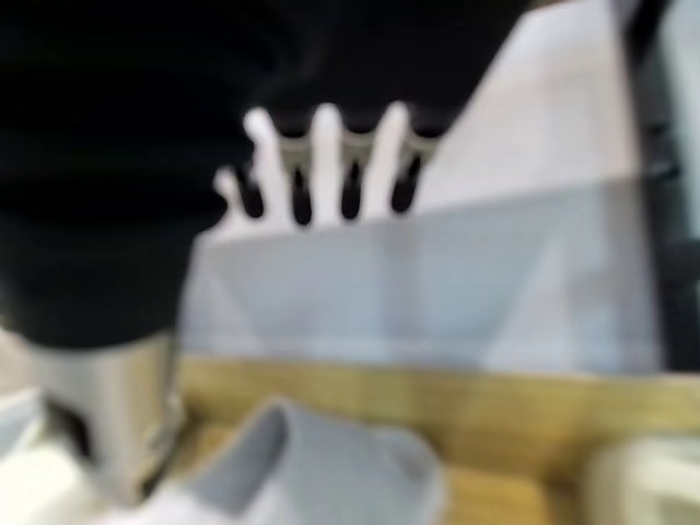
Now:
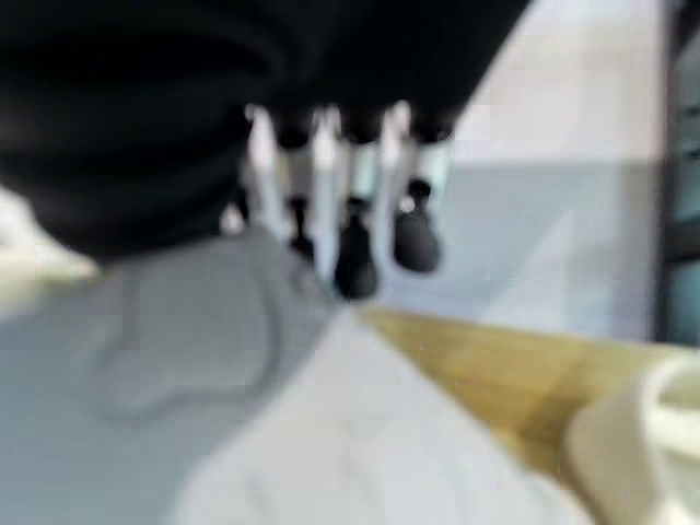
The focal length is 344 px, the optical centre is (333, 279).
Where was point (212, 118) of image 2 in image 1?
moved
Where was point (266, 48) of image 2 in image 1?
on the gripper
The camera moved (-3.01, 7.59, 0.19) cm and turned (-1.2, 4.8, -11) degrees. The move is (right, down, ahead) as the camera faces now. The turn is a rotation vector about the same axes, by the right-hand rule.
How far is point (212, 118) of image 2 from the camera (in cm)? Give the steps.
Match in image 1: it moved, so can't triangulate
Depth ≈ 7.6 cm
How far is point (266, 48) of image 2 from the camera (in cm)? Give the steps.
Match in image 1: it moves with the camera, so can't triangulate
Depth ≈ 5.7 cm
